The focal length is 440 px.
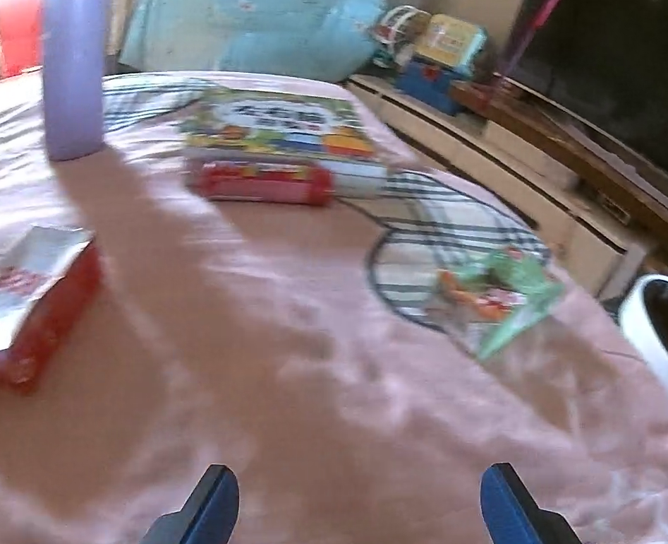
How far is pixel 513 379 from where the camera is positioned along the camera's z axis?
0.232 m

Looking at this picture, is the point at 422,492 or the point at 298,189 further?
the point at 298,189

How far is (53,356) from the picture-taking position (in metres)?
0.186

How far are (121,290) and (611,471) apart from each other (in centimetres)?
29.7

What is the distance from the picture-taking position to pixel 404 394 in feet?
0.693

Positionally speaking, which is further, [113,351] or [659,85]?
[659,85]

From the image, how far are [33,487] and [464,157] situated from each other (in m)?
1.335

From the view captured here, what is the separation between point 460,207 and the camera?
379 mm

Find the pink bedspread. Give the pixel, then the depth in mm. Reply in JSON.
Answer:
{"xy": [283, 412], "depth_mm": 190}

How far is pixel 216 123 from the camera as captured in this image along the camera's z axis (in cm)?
37.1

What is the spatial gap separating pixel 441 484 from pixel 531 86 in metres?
1.448

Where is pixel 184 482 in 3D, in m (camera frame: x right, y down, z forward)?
(-0.061, 0.081, 0.153)

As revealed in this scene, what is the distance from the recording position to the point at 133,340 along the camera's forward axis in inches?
8.04

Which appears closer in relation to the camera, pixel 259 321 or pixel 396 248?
pixel 259 321

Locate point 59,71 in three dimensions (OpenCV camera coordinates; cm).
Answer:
(-23.2, -18.5, 29.2)

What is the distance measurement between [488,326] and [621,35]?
4.257 ft

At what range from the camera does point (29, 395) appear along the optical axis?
0.545 feet

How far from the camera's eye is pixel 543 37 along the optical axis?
117.1 cm

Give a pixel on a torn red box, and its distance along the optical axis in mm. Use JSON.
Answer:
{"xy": [25, 309], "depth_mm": 170}
